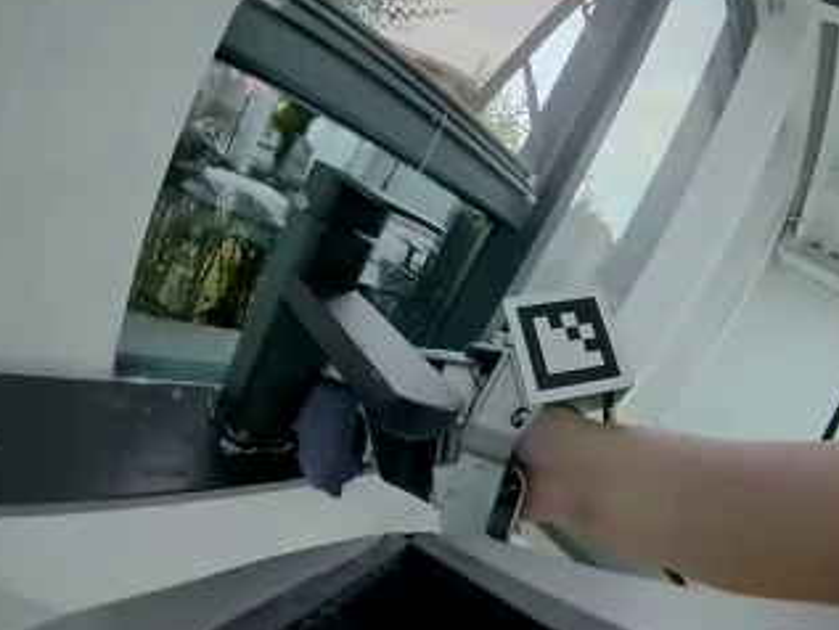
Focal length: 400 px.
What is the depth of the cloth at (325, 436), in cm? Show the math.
Actual size ≈ 4.3 cm
Opposite edges: (297, 436), (366, 436)
Apparent size = 366 − 297 = 69 px
Depth = focal length × actual size ÷ apparent size = 400 × 4.3 ÷ 69 = 24.9 cm
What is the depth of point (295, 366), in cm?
23.8
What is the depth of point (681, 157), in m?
1.51
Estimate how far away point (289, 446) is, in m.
0.27
